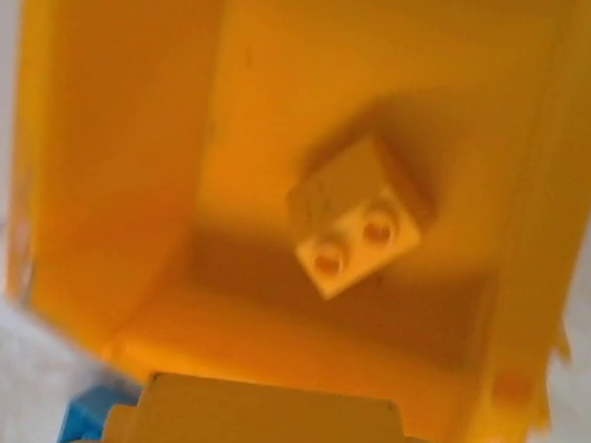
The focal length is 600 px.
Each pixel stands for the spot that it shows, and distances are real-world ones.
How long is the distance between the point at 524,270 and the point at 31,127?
108mm

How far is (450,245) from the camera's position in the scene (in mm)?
182

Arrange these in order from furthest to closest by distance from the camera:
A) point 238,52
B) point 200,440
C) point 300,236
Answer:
point 238,52, point 300,236, point 200,440

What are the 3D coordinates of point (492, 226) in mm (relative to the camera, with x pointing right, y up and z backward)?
(56, -1, -177)

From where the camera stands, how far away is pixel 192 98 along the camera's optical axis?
189 mm

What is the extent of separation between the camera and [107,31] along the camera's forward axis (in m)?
0.15

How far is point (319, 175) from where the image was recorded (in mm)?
179

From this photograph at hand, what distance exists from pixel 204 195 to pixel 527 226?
12.2 cm

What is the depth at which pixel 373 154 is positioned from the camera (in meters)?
0.17

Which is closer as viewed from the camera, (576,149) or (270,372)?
(576,149)

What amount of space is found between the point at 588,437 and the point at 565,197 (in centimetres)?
10.9

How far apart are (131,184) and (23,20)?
5.7 centimetres

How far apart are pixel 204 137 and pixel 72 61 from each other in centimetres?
6.5

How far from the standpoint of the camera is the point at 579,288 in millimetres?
175

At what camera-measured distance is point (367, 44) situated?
0.18m

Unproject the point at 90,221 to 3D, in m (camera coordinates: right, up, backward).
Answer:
(-0.056, 0.000, -0.159)

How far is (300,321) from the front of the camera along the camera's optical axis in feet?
0.66

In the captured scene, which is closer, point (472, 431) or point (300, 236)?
point (472, 431)

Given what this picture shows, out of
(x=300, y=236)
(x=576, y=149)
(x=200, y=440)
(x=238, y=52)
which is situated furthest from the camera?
(x=238, y=52)

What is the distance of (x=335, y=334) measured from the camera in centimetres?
19.7

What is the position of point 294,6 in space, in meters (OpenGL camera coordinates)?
(-0.001, 0.065, -0.186)

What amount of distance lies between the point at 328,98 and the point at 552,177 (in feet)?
0.31
